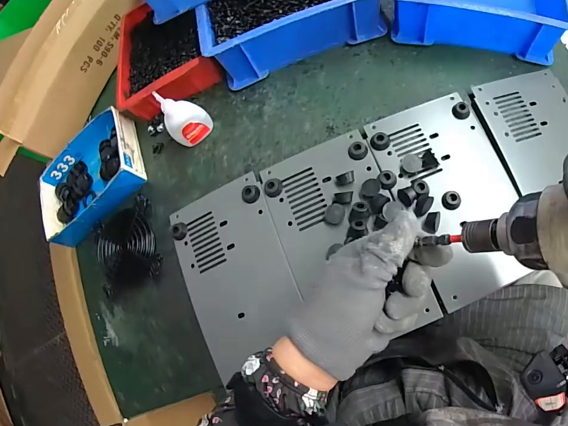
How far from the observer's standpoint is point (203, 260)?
383 millimetres

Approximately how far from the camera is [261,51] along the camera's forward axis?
1.244ft

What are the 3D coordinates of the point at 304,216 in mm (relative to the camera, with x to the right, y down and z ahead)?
(20, 4, 359)

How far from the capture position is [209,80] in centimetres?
44.4

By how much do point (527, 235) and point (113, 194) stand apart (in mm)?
412

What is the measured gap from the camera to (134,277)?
0.41m

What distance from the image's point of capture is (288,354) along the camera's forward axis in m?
0.25

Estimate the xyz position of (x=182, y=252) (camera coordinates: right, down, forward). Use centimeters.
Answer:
(-11.2, 3.9, 39.3)

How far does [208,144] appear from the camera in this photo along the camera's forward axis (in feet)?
1.40

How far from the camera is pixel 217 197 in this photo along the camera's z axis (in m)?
0.39

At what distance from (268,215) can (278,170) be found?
0.05 meters

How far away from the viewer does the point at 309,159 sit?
373 millimetres

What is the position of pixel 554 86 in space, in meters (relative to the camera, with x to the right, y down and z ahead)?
(0.290, -0.160, 0.320)

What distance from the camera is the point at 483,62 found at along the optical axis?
354mm

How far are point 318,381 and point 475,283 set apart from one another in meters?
0.17
